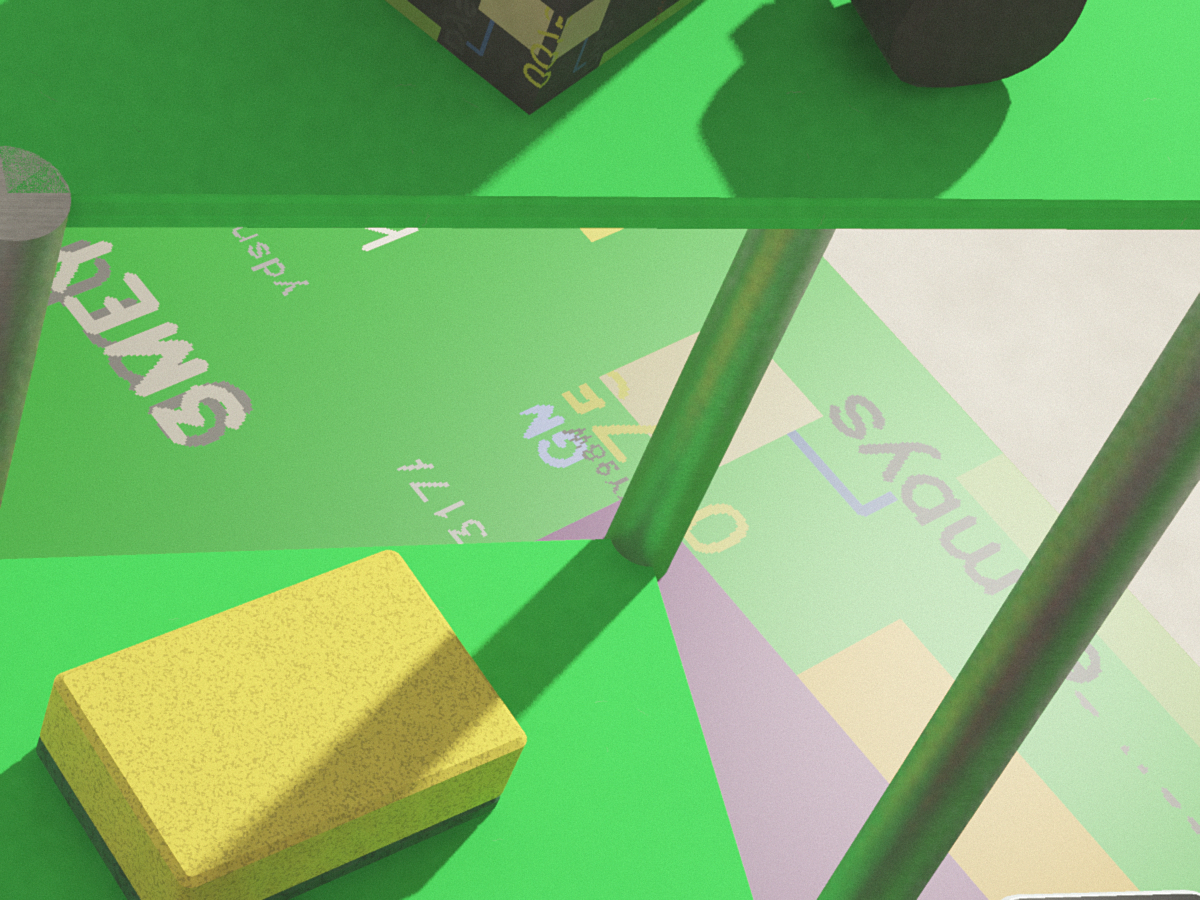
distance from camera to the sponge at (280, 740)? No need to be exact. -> 831 millimetres
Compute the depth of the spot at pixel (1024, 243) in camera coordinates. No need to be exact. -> 2289 millimetres
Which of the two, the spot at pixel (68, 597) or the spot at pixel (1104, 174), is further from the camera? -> The spot at pixel (68, 597)
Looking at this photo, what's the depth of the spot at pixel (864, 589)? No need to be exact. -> 972 millimetres
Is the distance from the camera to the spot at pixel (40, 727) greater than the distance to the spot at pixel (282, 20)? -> Yes
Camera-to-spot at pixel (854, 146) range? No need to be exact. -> 599 millimetres
